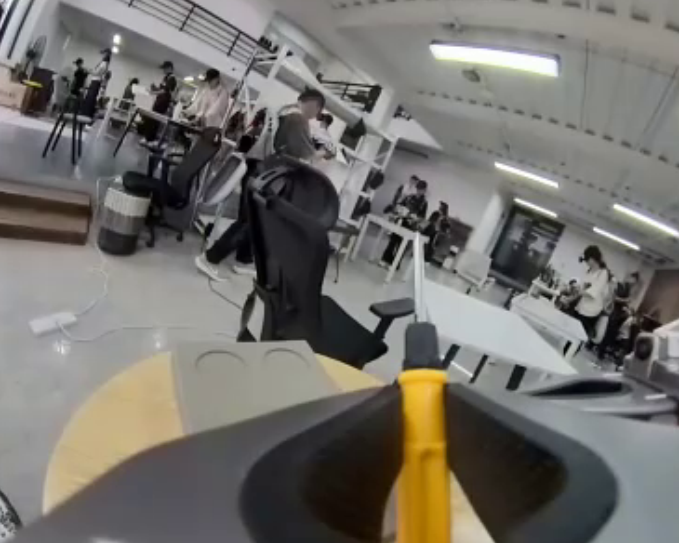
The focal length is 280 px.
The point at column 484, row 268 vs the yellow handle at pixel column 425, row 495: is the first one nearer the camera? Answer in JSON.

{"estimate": false}

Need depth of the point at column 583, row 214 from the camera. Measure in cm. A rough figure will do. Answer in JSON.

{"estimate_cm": 372}

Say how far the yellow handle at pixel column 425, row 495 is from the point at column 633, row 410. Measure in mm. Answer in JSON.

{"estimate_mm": 127}

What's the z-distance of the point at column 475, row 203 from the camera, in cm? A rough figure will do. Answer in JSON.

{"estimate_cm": 442}

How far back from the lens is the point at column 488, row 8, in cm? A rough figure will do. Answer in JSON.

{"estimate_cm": 143}

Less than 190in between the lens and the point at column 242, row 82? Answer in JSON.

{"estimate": true}

